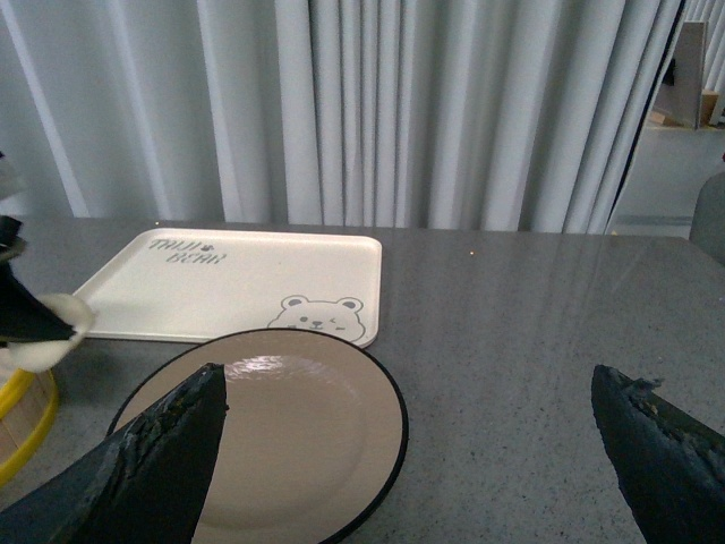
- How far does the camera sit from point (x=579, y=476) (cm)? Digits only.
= 34.8
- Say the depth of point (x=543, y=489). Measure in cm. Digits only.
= 33.8
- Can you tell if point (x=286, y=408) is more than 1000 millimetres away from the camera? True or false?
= False.
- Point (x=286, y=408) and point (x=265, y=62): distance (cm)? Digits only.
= 50.2
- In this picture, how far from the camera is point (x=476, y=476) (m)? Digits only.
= 0.347
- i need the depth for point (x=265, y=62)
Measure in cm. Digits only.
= 65.0
